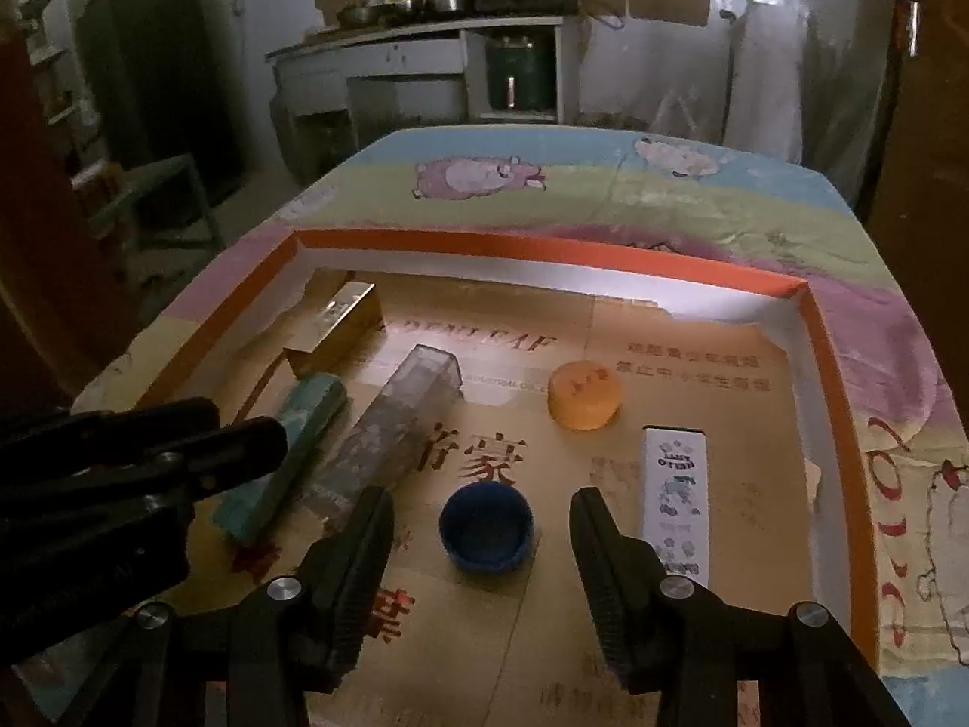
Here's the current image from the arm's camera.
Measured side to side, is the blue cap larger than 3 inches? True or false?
False.
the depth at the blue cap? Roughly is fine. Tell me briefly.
Roughly 6 inches.
